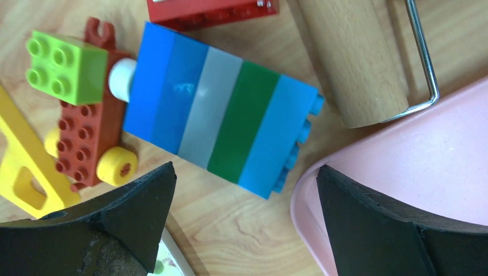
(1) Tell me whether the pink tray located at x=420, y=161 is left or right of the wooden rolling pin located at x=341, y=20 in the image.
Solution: Right.
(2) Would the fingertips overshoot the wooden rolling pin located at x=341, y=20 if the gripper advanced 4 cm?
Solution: Yes.
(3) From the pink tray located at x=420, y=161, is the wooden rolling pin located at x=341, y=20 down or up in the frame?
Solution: Up.
